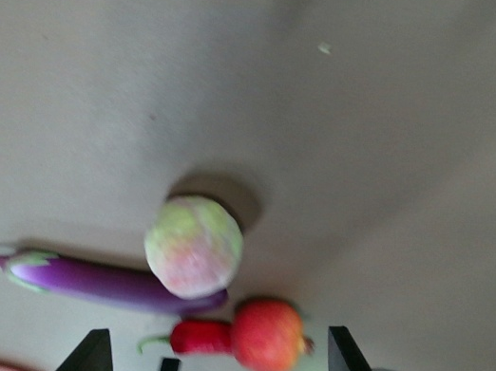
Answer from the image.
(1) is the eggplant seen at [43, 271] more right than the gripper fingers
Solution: no
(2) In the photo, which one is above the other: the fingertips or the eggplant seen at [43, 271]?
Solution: the eggplant seen at [43, 271]
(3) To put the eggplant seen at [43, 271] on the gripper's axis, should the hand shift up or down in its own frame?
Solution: down
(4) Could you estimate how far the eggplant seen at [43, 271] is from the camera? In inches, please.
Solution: 14.3 inches
